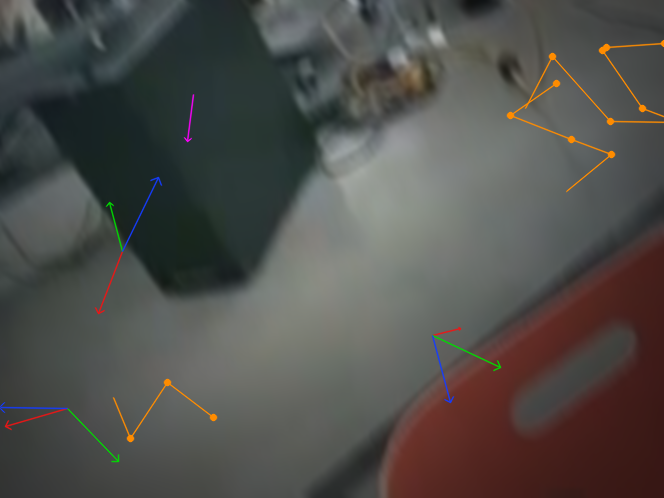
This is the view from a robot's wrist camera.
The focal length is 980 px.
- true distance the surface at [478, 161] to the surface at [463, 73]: 0.5 meters
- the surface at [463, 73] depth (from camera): 3.0 meters
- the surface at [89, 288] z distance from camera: 2.8 meters
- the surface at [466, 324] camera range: 2.0 meters
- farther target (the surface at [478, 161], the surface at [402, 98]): the surface at [402, 98]
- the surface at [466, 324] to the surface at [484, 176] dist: 0.6 meters
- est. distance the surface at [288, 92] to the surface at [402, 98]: 0.4 meters
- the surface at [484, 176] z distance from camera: 2.5 meters
